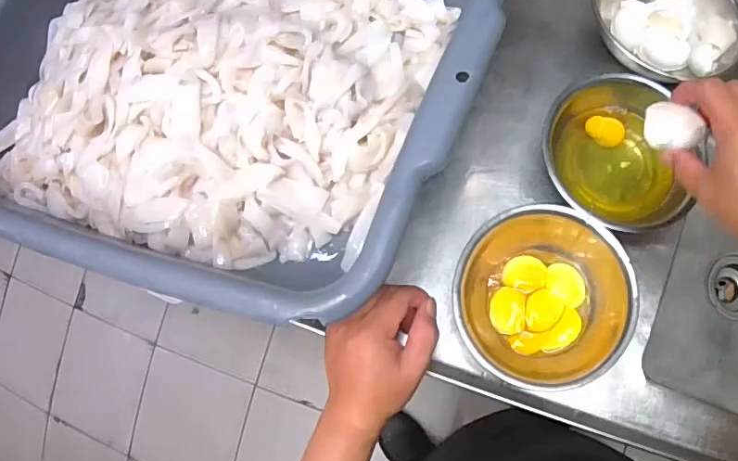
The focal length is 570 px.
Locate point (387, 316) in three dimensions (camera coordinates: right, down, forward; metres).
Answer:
(0.014, 0.065, 0.432)

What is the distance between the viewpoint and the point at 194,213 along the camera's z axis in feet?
1.566

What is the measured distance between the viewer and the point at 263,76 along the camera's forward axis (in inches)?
18.45

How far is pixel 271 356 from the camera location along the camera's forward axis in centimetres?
142.7

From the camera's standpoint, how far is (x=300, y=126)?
0.476 meters

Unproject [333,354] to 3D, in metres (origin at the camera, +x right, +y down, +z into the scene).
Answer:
(-0.030, 0.097, 0.454)

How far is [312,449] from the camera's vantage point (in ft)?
1.461

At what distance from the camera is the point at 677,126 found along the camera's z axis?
362 mm

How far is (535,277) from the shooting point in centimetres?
49.4

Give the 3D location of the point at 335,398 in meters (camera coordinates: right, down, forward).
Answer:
(-0.030, 0.133, 0.450)

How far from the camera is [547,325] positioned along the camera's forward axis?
1.572ft

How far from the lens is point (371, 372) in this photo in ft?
1.410
